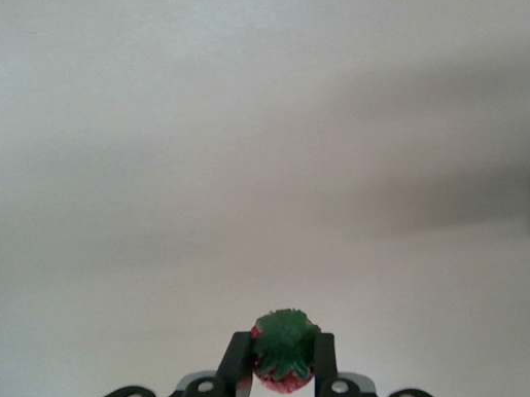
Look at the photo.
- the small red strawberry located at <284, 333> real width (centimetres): 2
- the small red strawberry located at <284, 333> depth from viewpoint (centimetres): 15
